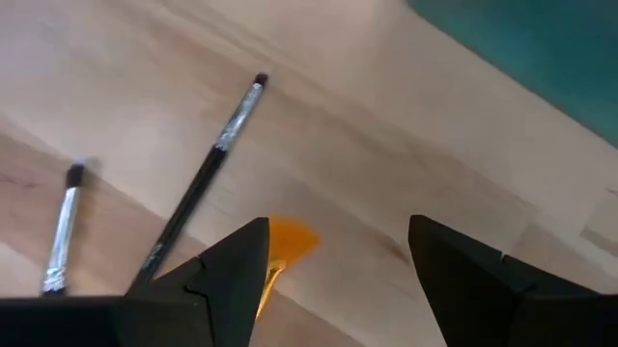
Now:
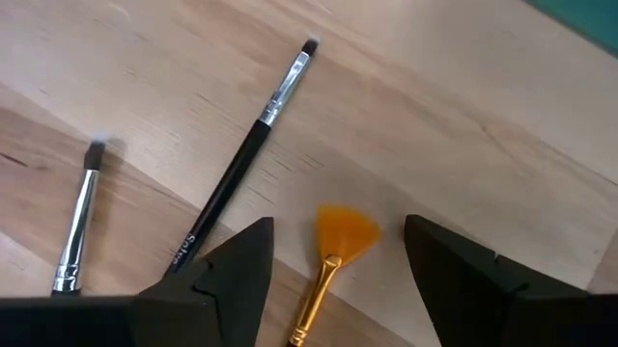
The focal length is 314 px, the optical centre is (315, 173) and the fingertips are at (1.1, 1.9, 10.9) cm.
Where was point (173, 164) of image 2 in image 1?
[143, 182]
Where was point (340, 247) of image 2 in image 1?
[284, 252]
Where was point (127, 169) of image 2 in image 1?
[103, 185]
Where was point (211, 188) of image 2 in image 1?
[176, 202]
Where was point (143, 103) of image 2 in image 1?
[117, 130]
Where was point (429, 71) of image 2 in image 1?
[366, 102]
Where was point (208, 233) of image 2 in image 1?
[173, 241]
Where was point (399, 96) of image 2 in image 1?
[340, 124]
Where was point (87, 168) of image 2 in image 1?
[69, 185]
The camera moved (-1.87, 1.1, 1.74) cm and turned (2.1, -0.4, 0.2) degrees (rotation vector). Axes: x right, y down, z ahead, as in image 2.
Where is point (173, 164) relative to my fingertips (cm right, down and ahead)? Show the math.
Match in image 1: (143, 182)
Lens distortion: small
With the camera's turn undone = (143, 182) rotated by (-2.1, 0.4, -0.2) degrees = (146, 194)
Disparity in y = 194 - 164 = 30 px
Pixels from centre = 194 - 173 = 21 px
Depth = (focal length * move down - pixels from centre * move ahead) / disparity = (314 * 1.1 - 21 * 1.74) / 30 = (345.4 - 36.54) / 30 = 308.86 / 30 = 10.3 cm
Right of the camera = (x - centre x) * depth / focal length = (173 - 315) * 10.3 / 314 = -4.7 cm
Down from the camera = (y - centre y) * depth / focal length = (164 - 173) * 10.3 / 314 = -0.3 cm
Offset = (right, down, depth) - fingertips = (-4.7, -0.3, 10.3) - (1.1, 1.9, 10.9) = (-5.8, -2.2, -0.6) cm
Would closing now pinch that exact spot? no
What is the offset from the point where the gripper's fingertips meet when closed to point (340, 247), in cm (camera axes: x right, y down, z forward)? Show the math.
Match in image 1: (284, 252)
Lens distortion: small
With the camera's turn undone = (284, 252) rotated by (-2.1, 0.4, -0.2) degrees = (286, 264)
Disparity in x = 286 - 340 = -54 px
Pixels from centre = 286 - 315 = -29 px
Depth = (focal length * move right - pixels from centre * move ahead) / disparity = (314 * (-1.87) - (-29) * 1.74) / (-54) = (-587.18 - (-50.46)) / (-54) = -536.72 / (-54) = 9.9 cm
Right of the camera = (x - centre x) * depth / focal length = (340 - 315) * 9.9 / 314 = 0.8 cm
Down from the camera = (y - centre y) * depth / focal length = (247 - 173) * 9.9 / 314 = 2.3 cm
Offset = (right, down, depth) - fingertips = (0.8, 2.3, 9.9) - (1.1, 1.9, 10.9) = (-0.3, 0.4, -1.0) cm
Would closing now pinch that exact spot? yes
